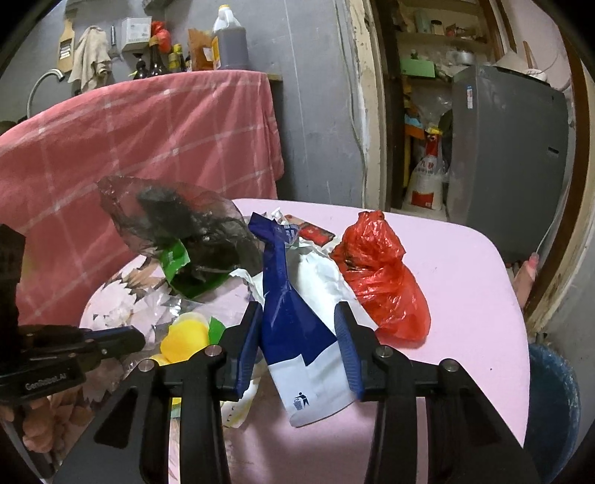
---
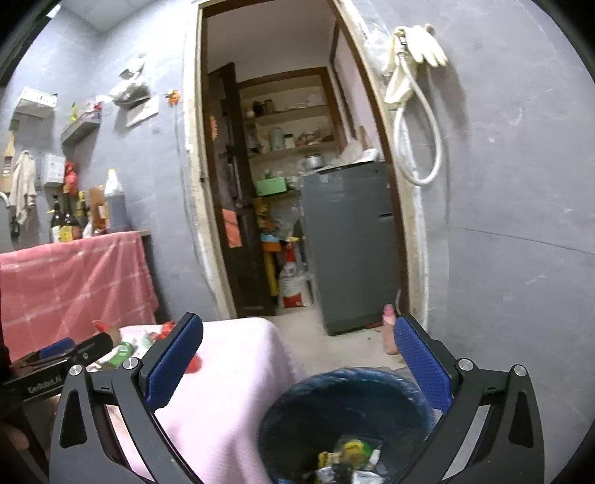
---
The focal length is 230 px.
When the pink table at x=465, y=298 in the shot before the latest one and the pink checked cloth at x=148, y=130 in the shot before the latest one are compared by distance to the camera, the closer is the pink table.
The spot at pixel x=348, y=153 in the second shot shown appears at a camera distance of 62 inches.
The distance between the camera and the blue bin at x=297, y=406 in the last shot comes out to 14 inches.
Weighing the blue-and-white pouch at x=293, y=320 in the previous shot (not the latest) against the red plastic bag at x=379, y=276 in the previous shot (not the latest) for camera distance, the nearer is the blue-and-white pouch.
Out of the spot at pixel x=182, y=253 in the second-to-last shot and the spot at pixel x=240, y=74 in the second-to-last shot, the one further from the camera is the spot at pixel x=240, y=74 in the second-to-last shot.
